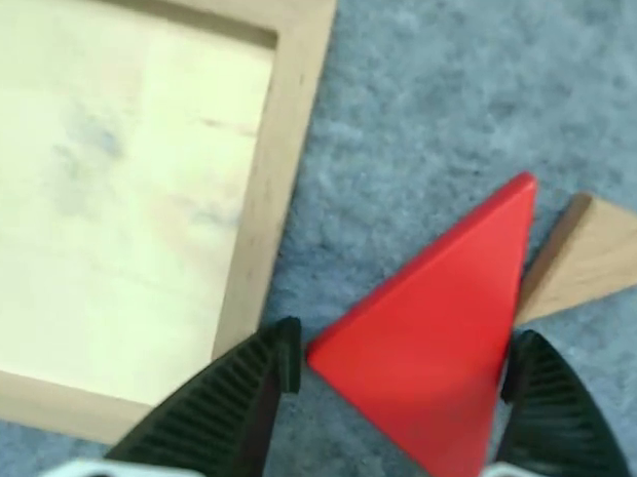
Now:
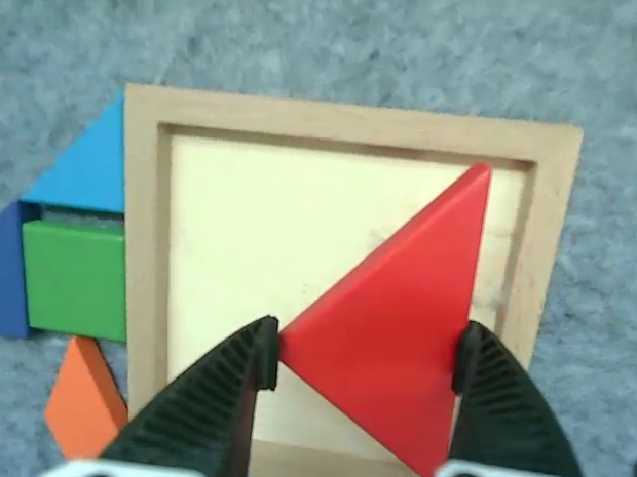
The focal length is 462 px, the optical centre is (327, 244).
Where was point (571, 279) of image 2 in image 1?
[330, 203]
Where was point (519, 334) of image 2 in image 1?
[252, 260]
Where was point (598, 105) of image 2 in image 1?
out of view
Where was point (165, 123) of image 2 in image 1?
out of view
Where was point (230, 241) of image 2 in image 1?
out of view
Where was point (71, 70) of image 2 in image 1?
out of view
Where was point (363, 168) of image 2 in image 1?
[67, 12]
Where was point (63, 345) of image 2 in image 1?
out of view
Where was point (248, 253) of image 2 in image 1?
out of view
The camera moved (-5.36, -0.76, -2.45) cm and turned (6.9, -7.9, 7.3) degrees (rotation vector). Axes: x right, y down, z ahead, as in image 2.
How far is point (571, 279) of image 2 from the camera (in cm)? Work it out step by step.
In image 1: (330, 203)
Lens distortion: small
Corrected for the turn = (330, 203) rotated by (-6.9, 7.9, -7.3) degrees = (392, 254)
Parallax in x = 392 − 571 = -179 px
Pixels from centre = 392 − 327 = 65 px
Depth = (focal length × move right − pixels from centre × move ahead) / parallax = (462 × (-5.36) − 65 × (-2.45)) / (-179) = (-2476.32 − (-159.25)) / (-179) = -2317.07 / (-179) = 12.9 cm
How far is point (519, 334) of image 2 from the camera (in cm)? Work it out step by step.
In image 1: (252, 260)
Lens distortion: small
Corrected for the turn = (252, 260) rotated by (-6.9, 7.9, -7.3) degrees = (322, 321)
Parallax in x = 322 − 519 = -197 px
Pixels from centre = 322 − 327 = -5 px
Depth = (focal length × move right − pixels from centre × move ahead) / parallax = (462 × (-5.36) − (-5) × (-2.45)) / (-197) = (-2476.32 − 12.25) / (-197) = -2488.57 / (-197) = 12.6 cm
